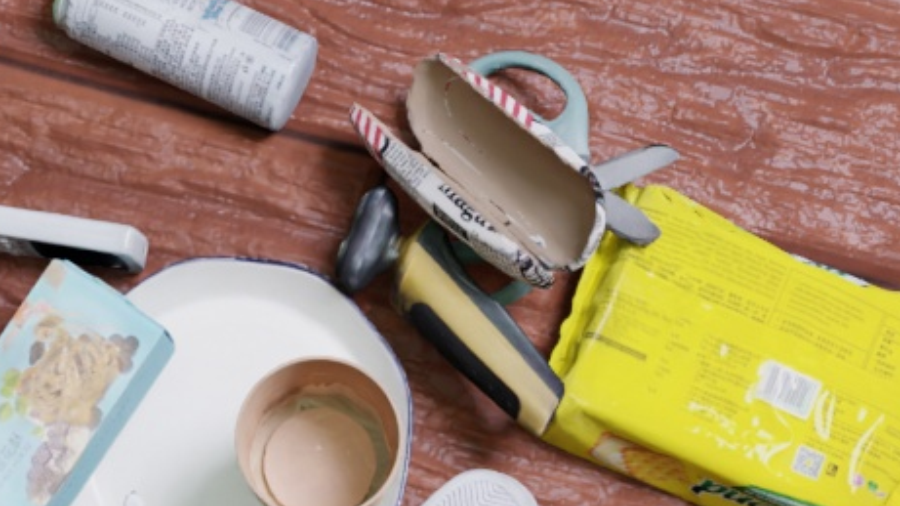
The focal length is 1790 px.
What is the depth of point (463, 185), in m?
0.936
